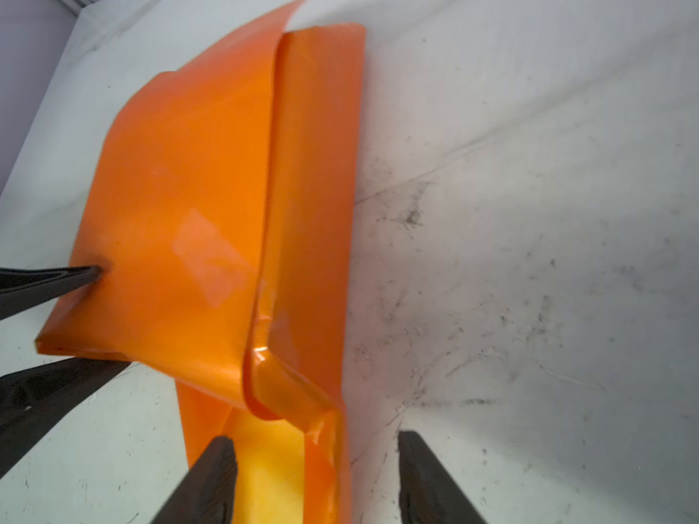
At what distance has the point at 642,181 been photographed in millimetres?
152

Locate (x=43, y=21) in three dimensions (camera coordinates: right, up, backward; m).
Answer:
(-0.488, 0.358, -0.478)

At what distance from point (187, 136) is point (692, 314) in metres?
0.21

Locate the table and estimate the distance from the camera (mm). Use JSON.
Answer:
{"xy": [565, 228], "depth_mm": 157}

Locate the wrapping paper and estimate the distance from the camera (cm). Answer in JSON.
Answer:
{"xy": [190, 216], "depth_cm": 13.7}

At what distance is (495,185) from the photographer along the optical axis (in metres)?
0.17

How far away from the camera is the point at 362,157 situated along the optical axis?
0.679ft

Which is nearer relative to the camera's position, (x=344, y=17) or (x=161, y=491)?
(x=161, y=491)

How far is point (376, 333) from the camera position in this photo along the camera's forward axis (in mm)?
176

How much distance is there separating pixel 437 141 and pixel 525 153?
43 millimetres

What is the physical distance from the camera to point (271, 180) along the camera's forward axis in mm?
127

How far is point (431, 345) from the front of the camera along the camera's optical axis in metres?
0.17

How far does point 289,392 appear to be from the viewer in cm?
11.8

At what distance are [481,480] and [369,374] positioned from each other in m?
0.06

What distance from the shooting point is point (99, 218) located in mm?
164

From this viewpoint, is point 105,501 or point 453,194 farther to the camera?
point 105,501

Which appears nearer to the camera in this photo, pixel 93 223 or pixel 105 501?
pixel 93 223

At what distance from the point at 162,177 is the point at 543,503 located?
0.20 metres

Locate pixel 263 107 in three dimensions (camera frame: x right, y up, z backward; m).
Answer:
(-0.035, 0.058, -0.131)
